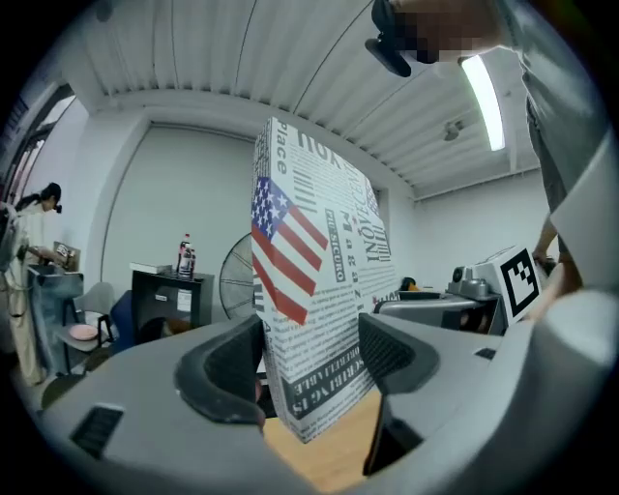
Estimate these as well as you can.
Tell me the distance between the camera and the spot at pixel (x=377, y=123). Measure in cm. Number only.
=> 134
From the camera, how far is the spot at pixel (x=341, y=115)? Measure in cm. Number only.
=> 131
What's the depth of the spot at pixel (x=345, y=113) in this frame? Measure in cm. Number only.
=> 128
